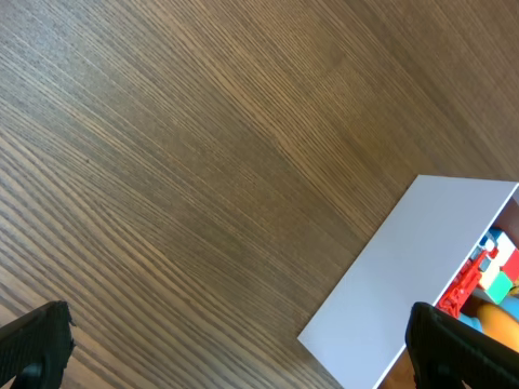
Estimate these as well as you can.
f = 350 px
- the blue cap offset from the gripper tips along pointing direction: 16.4 centimeters
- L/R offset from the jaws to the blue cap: 24.5 centimeters right
